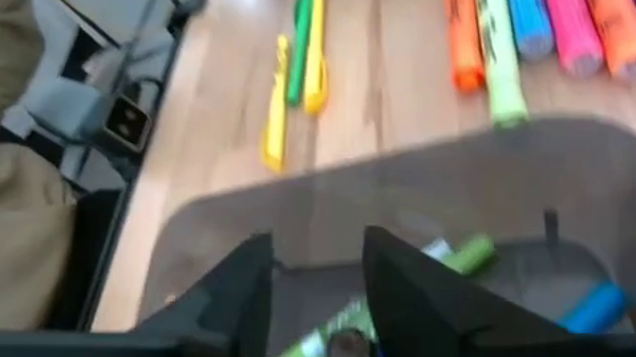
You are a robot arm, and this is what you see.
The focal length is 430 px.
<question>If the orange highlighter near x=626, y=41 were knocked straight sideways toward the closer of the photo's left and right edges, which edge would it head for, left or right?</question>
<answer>Right</answer>
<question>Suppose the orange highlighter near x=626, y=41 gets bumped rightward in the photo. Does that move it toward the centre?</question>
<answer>No</answer>
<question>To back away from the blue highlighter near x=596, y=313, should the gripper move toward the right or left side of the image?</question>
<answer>Left</answer>
